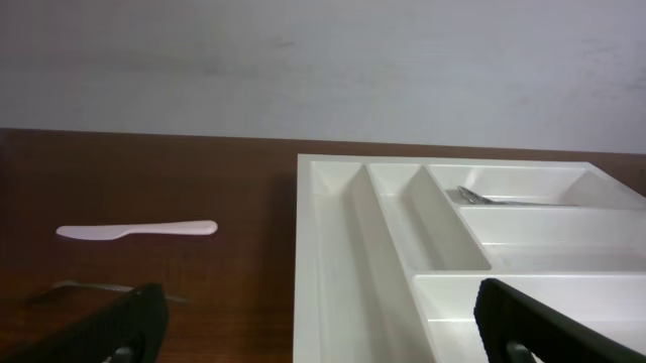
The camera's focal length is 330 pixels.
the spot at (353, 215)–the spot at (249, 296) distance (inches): 7
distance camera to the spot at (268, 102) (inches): 23
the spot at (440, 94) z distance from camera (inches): 23
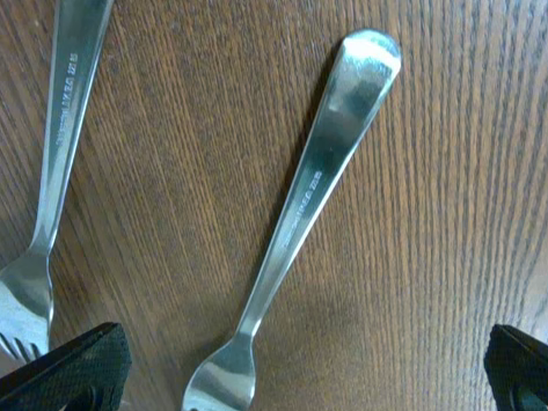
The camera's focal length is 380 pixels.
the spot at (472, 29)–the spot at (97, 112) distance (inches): 5
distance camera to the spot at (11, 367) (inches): 7
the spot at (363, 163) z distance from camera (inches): 5
